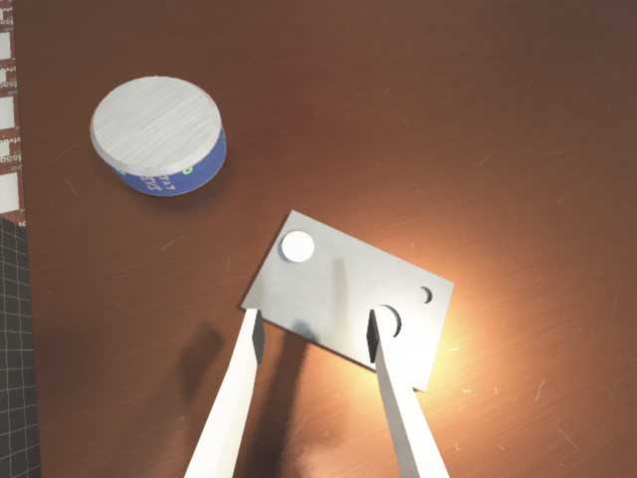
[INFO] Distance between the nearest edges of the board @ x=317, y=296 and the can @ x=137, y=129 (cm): 7
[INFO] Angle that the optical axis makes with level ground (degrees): 69
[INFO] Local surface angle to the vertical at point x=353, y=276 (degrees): 90
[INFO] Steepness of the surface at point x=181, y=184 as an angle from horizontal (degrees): 90
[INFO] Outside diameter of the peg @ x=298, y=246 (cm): 2
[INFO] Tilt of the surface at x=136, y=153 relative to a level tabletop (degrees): 0
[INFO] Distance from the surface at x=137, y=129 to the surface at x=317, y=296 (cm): 16
